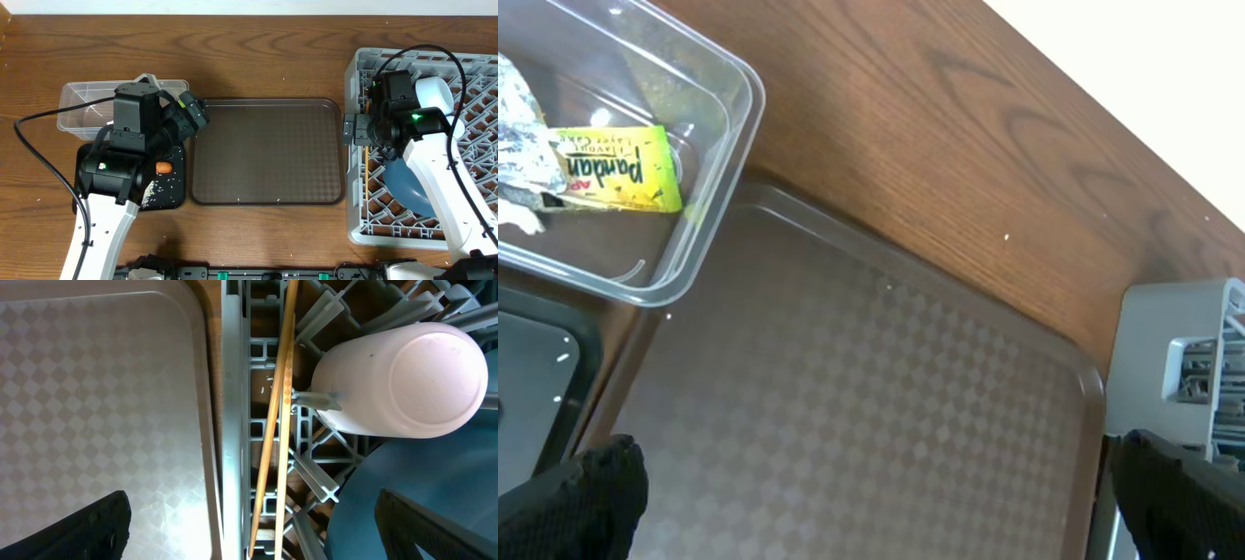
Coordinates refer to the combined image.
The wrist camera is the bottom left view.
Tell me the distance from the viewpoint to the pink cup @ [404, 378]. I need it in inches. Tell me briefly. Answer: The estimated depth of the pink cup @ [404, 378] from the camera is 4.7 in.
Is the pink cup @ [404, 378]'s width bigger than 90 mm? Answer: No.
